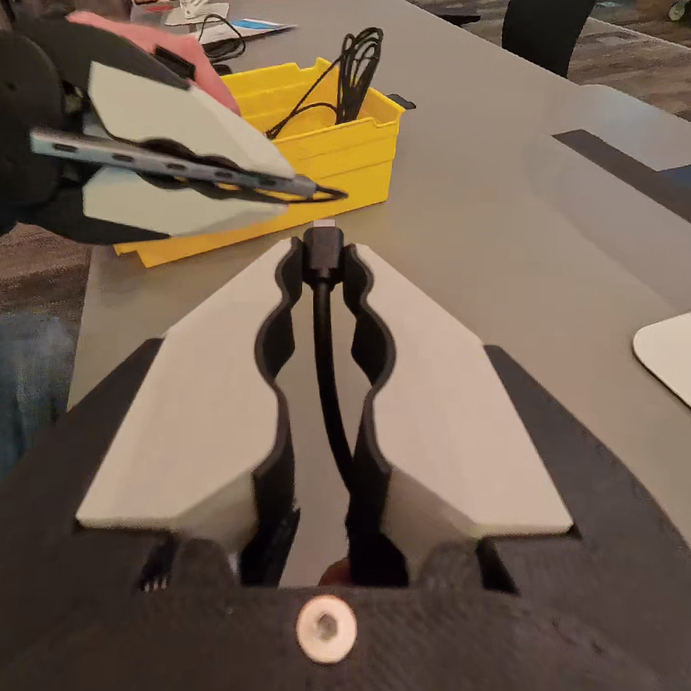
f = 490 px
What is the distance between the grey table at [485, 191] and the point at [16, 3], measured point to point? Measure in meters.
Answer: 1.645
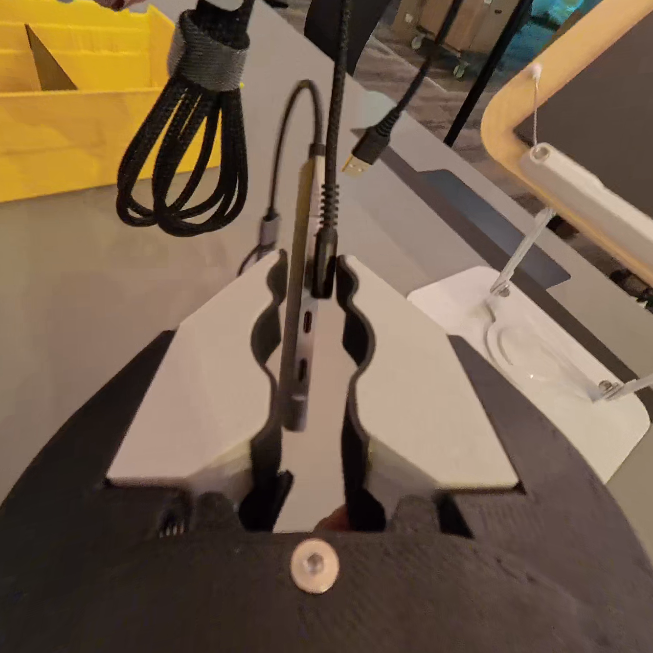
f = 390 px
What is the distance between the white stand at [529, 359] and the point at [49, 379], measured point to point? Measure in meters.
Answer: 0.407
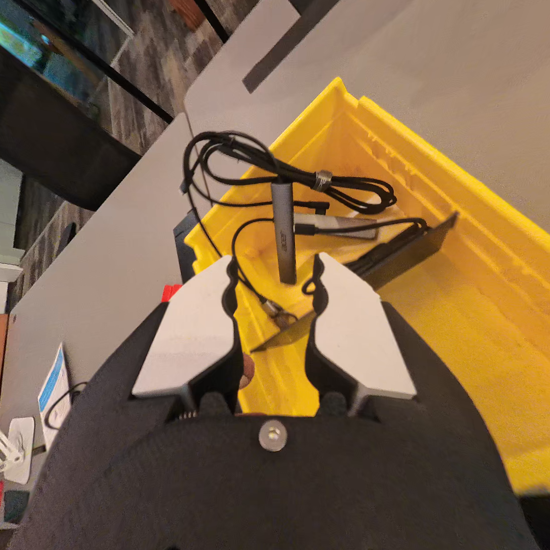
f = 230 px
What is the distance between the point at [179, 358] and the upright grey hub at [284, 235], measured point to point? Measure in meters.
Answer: 0.190
